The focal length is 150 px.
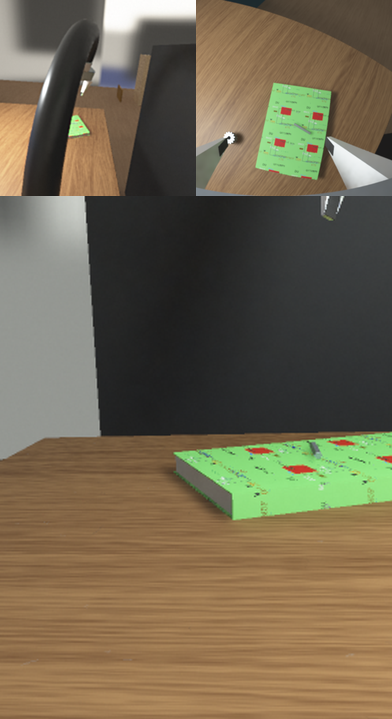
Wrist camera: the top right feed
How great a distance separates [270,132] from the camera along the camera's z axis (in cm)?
34.5

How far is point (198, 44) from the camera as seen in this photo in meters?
0.455

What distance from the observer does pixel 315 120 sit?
35.0cm

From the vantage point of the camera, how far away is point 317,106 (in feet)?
1.180

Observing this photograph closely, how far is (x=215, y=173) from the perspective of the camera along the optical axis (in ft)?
1.084

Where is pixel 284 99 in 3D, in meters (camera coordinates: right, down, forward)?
(-0.023, 0.003, 0.367)

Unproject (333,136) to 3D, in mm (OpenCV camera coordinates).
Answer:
(97, 94, 354)

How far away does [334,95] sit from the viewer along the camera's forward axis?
0.384 meters

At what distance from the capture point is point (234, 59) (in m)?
0.425

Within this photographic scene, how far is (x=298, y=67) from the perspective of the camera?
409 millimetres

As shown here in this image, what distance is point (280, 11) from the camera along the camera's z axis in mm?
1640

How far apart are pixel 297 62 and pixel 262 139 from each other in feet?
0.746

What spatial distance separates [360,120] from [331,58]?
18.8 cm

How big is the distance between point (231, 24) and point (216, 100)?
0.290 meters

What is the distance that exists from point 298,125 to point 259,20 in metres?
0.377

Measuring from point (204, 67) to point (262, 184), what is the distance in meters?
0.396

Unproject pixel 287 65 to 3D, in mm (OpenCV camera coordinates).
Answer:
(-16, -90, 412)
